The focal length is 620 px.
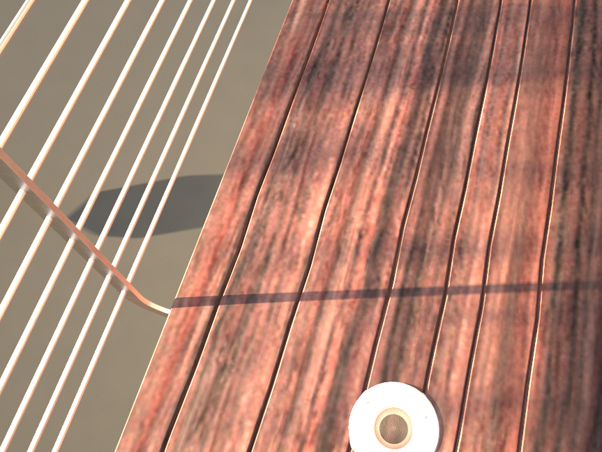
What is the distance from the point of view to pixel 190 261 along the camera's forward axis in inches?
54.1

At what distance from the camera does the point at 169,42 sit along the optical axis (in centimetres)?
120

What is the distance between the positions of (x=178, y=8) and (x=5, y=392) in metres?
7.89

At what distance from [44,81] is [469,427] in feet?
42.1

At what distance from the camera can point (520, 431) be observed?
3.86 feet

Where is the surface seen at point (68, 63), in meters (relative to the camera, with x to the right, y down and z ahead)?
(-4.59, -3.23, 12.53)

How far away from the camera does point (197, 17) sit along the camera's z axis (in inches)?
499

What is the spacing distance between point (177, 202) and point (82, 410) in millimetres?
3705

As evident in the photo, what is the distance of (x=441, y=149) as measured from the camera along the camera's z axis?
1.44 metres

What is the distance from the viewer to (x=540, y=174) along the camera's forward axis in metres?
1.39

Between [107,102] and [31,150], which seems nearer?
[107,102]

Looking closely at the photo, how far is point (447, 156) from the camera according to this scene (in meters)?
1.44

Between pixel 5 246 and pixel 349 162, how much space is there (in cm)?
1102

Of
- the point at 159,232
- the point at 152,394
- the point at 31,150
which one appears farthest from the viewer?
the point at 31,150

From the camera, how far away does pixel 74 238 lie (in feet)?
3.35

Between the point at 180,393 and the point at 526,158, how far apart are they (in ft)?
3.04

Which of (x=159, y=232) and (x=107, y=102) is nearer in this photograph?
(x=107, y=102)

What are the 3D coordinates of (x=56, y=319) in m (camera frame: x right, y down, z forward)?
(-4.03, 1.54, 10.54)

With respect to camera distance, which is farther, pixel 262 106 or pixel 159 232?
pixel 159 232

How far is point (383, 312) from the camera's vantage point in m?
1.29

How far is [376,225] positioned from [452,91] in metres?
0.42

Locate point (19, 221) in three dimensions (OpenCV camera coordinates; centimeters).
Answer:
(-497, -8, 1130)

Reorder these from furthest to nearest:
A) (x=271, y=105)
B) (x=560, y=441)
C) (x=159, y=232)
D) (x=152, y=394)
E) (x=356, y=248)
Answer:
(x=159, y=232) → (x=271, y=105) → (x=356, y=248) → (x=152, y=394) → (x=560, y=441)
